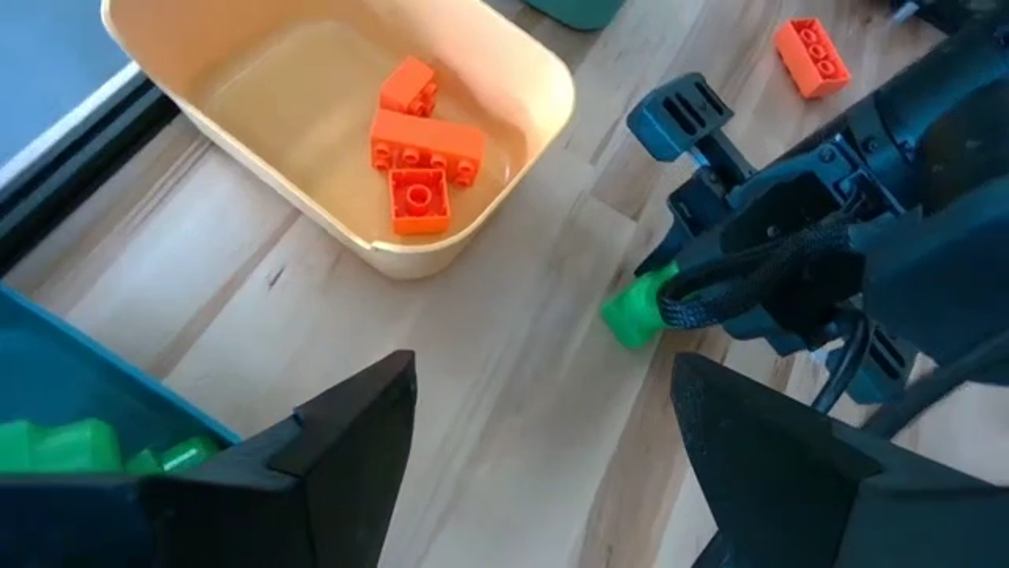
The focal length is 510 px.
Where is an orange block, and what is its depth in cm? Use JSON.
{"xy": [415, 142], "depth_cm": 29.0}
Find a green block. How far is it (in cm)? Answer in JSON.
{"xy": [632, 316], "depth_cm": 28.9}
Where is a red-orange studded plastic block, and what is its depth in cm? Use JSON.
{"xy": [804, 44], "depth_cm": 41.5}
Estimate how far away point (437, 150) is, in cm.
29.3
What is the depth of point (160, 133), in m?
0.293
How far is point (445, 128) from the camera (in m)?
0.300
